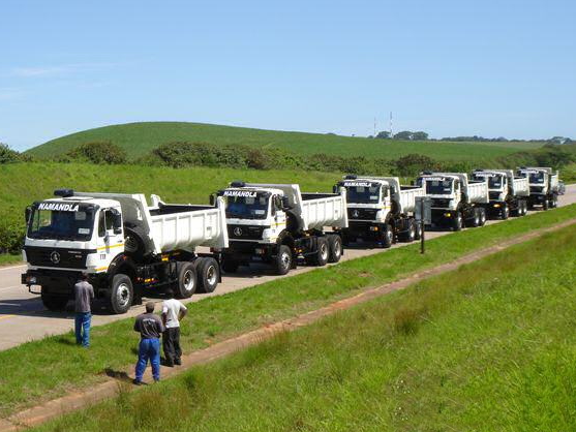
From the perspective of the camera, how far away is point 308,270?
80.3 feet

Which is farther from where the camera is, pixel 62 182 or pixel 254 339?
pixel 62 182

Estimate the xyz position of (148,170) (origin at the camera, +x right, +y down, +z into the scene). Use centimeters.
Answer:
(-1078, -355, 5557)

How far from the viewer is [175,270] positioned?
18.9 metres

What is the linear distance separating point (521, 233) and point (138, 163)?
126ft

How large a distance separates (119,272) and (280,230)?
6858 millimetres

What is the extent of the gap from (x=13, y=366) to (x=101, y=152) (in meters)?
53.7

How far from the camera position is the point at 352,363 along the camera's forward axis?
1017 cm

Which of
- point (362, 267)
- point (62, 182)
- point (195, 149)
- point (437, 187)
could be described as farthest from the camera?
point (195, 149)

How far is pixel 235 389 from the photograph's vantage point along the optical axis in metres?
10.4

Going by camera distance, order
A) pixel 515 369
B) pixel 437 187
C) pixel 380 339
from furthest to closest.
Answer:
pixel 437 187 > pixel 380 339 > pixel 515 369

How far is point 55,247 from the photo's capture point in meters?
16.4

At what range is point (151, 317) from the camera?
12192 millimetres

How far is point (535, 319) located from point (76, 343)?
8338mm

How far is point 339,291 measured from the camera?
2047cm

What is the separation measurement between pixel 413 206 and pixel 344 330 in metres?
19.9

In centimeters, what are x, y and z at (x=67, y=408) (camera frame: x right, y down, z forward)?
(-336, 294, 1096)

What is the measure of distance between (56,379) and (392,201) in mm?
20964

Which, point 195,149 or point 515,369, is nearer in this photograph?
point 515,369

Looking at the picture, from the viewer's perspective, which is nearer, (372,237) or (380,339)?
(380,339)

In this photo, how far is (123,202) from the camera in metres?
18.1

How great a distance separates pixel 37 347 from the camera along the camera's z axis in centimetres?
1346

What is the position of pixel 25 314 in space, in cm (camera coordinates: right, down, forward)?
(-632, 238, 1728)
